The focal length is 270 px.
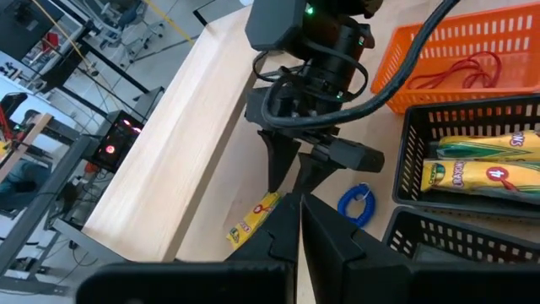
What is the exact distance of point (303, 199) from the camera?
9.8 cm

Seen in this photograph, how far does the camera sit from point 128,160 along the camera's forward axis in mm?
391

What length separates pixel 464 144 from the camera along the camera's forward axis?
0.267 metres

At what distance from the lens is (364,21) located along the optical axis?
49.6cm

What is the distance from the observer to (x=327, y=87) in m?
0.279

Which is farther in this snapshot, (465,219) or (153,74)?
(153,74)

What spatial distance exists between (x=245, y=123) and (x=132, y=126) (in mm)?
2191

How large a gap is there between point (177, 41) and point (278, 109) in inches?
154.34

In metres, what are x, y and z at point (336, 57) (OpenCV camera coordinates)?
(0.063, -0.096, 0.269)

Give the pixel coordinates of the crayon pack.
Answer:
(253, 221)

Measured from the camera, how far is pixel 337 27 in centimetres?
26.0

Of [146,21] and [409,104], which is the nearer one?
[409,104]

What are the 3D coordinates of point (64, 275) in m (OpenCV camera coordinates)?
(-1.787, 1.041, 2.326)

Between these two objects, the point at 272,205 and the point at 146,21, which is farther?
the point at 146,21

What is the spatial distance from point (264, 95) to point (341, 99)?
0.279 feet

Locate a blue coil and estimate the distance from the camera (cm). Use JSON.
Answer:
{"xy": [357, 203], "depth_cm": 32.5}

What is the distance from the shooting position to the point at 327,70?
27.6 cm

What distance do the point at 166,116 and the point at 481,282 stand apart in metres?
0.411

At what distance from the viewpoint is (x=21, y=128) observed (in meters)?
1.976
